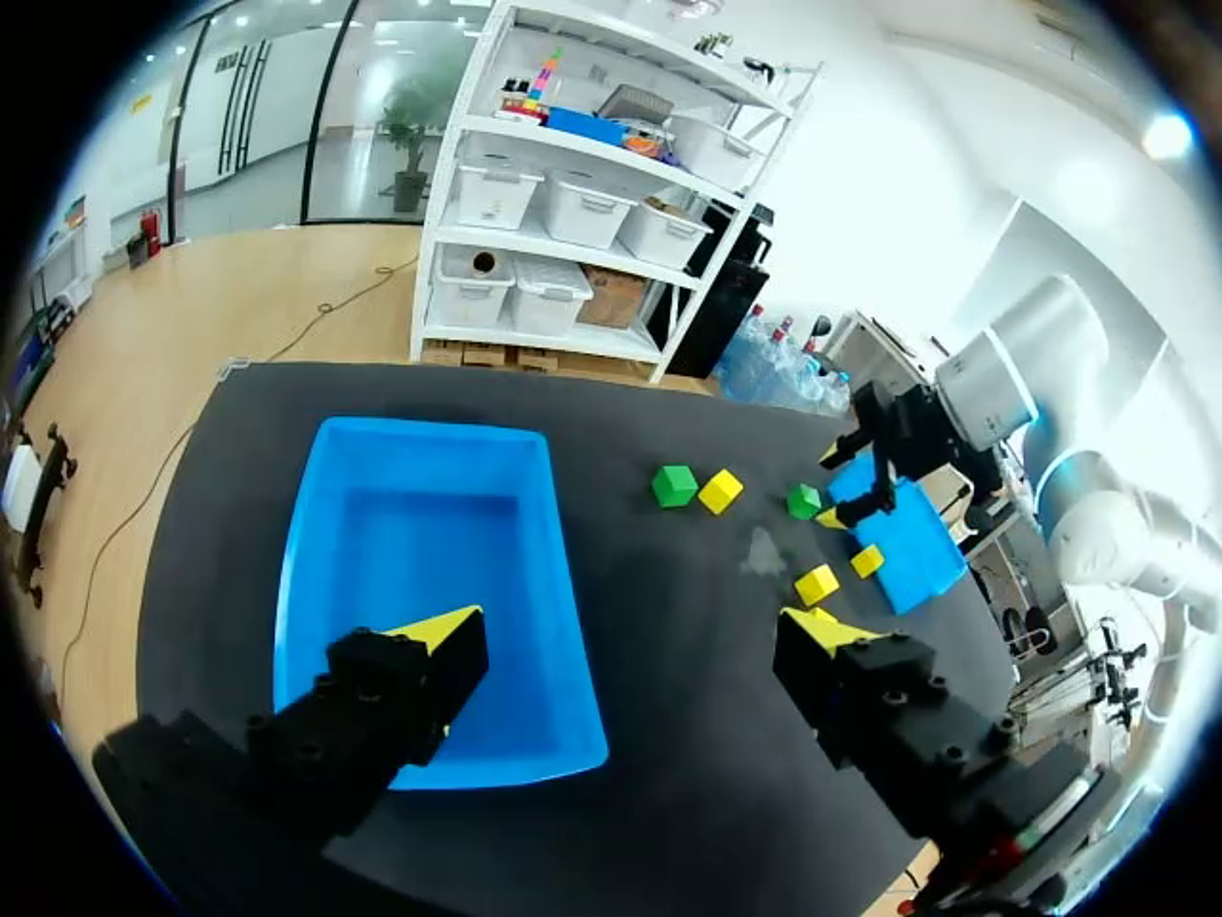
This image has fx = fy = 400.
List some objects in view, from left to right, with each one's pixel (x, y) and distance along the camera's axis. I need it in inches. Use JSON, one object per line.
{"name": "blue plastic tray", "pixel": [394, 522], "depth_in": 10.5}
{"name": "white plastic storage box", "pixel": [463, 297], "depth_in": 51.1}
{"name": "white plastic storage box", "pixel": [493, 190], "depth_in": 41.1}
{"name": "white metal shelf", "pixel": [531, 237], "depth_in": 47.0}
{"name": "white plastic storage box", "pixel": [548, 297], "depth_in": 55.9}
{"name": "white plastic storage box", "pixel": [583, 211], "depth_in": 46.7}
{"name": "white metal shelf", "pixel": [631, 342], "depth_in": 70.1}
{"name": "white plastic storage box", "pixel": [652, 234], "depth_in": 52.6}
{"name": "green cube", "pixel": [673, 486], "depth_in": 15.0}
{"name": "white metal shelf", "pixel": [676, 176], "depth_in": 46.0}
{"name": "white plastic storage box", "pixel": [709, 151], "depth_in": 43.4}
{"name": "yellow cube", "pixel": [722, 488], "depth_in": 16.0}
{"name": "plastic water bottle", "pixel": [751, 329], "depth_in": 75.5}
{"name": "green cube", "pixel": [804, 501], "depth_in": 17.8}
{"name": "yellow cube", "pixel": [818, 583], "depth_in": 14.4}
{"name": "yellow cube", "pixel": [869, 558], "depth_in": 17.0}
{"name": "blue plastic tray", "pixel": [911, 591], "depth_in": 15.9}

